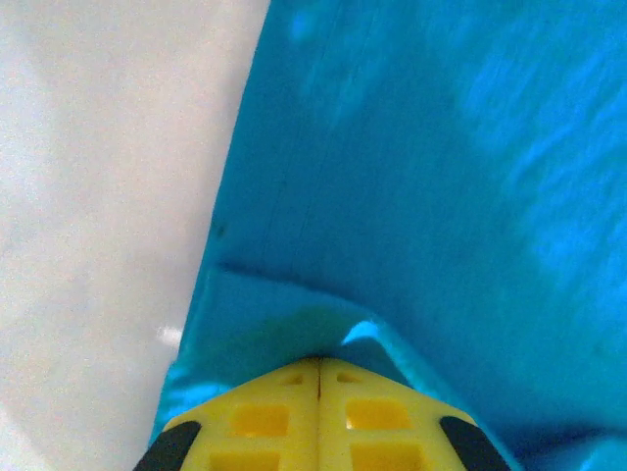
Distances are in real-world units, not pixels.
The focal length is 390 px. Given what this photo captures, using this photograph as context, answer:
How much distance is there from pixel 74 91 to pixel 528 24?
0.09m

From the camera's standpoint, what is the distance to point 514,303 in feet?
0.29

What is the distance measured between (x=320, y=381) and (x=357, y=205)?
0.120ft

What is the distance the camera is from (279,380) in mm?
79

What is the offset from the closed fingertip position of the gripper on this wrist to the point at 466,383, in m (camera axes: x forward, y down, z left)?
(0.002, 0.002, -0.036)

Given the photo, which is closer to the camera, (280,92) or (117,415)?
(280,92)

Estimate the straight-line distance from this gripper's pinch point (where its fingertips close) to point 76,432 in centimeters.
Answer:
6.4

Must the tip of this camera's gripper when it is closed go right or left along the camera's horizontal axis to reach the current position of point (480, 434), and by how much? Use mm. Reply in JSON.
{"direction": "right", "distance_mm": 24}

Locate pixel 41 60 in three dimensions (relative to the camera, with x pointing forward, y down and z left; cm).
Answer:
(7.1, -3.3, 5.1)

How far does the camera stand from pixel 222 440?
0.06 metres

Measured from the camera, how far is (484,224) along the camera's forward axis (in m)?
0.08

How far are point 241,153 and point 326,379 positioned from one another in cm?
4.9

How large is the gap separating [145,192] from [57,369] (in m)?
0.05

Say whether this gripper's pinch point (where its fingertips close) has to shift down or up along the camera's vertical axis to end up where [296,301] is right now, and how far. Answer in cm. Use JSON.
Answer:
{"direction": "up", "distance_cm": 2.0}

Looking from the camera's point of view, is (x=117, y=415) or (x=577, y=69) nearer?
(x=577, y=69)

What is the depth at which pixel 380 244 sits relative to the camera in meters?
0.08

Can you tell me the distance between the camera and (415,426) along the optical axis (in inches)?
2.45

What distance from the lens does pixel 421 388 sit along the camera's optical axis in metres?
0.09

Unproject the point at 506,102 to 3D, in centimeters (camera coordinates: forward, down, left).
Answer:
(7.6, -2.6, -3.8)

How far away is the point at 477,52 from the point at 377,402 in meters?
0.07

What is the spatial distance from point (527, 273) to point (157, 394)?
0.09 metres

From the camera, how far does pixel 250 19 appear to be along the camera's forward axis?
0.07 metres

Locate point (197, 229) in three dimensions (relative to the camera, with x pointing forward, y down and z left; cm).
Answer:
(8.2, -0.1, 2.5)

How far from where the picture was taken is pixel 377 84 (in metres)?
0.07
